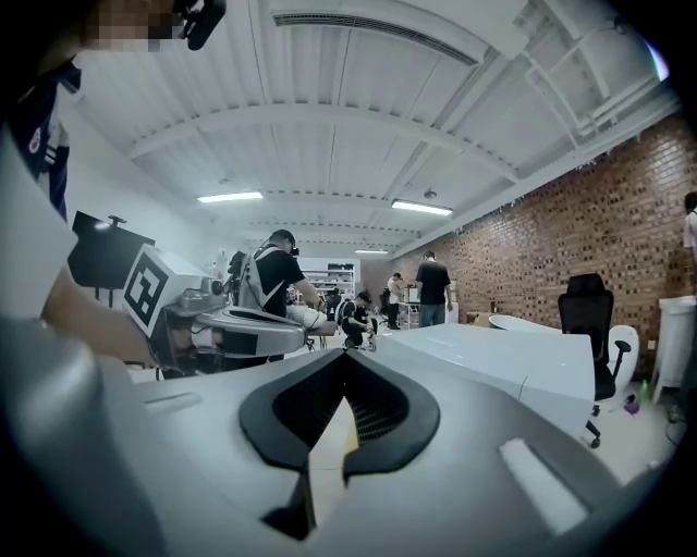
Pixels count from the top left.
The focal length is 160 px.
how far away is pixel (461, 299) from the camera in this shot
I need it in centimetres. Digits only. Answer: 307.6
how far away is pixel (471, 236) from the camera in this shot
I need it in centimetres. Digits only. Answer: 284.2
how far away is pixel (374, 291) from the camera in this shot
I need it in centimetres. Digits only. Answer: 481.4
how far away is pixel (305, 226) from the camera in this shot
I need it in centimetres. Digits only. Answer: 429.2
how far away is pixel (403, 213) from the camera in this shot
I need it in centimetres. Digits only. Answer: 360.2
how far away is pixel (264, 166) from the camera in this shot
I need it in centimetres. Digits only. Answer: 210.5
